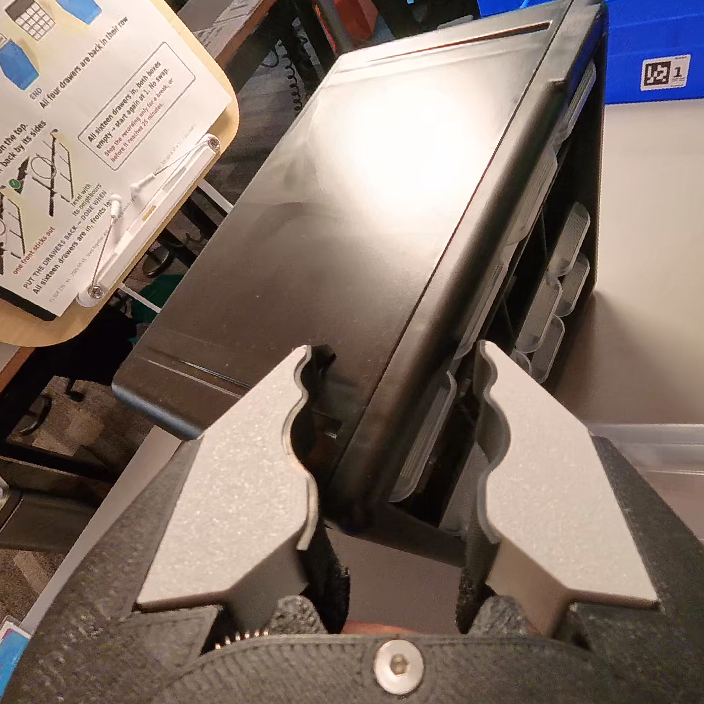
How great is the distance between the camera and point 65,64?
1.297ft

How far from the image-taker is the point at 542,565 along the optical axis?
0.059m

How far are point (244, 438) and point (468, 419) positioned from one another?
0.142 meters

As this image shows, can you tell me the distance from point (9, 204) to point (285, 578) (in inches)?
17.23

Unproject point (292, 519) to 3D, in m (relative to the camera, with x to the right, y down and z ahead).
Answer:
(-0.010, 0.031, 0.073)

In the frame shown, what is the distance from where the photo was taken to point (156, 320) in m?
0.225

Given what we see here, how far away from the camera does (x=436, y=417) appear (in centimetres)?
15.2

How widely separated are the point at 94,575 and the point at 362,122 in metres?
0.228

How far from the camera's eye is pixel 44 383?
146.2 centimetres

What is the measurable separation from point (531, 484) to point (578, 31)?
0.683 ft

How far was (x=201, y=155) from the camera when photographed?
1.501 ft

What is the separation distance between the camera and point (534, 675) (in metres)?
0.043

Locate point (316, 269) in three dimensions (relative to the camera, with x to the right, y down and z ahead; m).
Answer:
(-0.013, -0.034, 0.183)

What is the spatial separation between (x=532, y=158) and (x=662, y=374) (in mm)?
222

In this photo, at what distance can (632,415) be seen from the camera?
27.9 centimetres

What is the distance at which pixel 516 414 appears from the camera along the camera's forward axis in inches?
3.71

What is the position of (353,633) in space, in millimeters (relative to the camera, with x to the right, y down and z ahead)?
(2, 217, 291)
